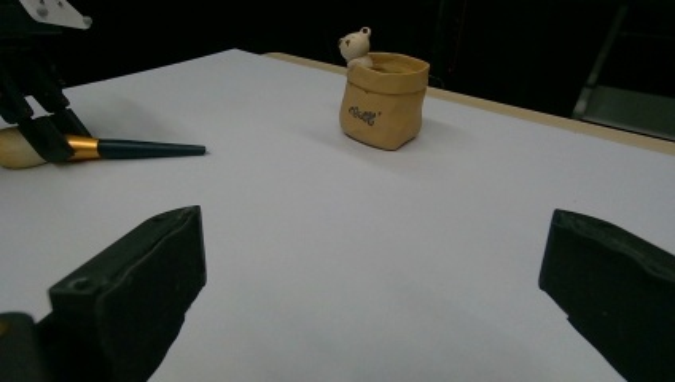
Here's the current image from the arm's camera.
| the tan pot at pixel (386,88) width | 76 millimetres. |
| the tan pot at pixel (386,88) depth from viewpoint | 312 millimetres. |
